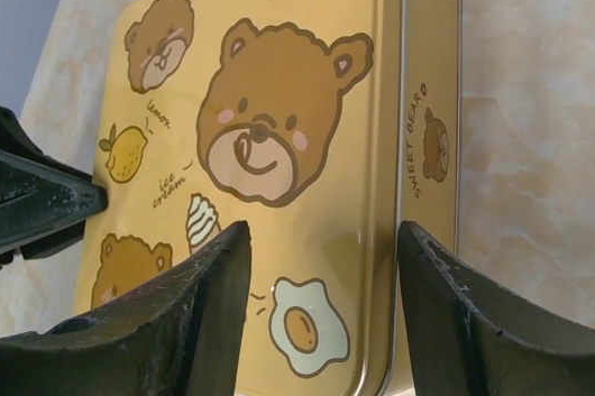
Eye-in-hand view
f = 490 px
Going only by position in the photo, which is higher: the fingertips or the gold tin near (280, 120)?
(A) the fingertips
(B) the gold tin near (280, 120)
B
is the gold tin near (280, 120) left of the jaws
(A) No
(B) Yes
B
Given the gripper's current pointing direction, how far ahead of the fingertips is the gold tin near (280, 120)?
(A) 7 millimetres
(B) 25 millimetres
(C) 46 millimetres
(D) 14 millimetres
C
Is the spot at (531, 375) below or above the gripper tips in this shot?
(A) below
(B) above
A
